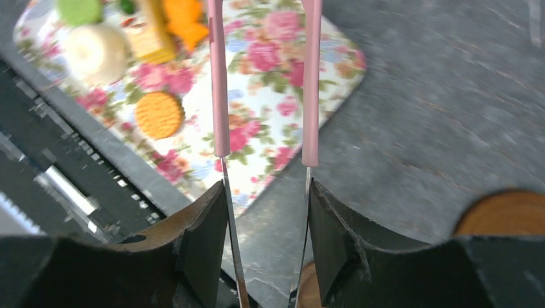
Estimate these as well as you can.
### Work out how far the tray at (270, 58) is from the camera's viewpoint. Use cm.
Approximately 27 centimeters.

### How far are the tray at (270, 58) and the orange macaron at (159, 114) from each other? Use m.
Best guess: 0.12 meters.

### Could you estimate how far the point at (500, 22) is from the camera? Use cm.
Estimated at 25 centimeters.

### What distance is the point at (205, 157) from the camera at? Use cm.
Looks like 29 centimeters.

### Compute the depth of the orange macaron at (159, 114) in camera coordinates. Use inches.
I'd say 11 inches.

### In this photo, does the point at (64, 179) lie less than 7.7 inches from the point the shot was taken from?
nope

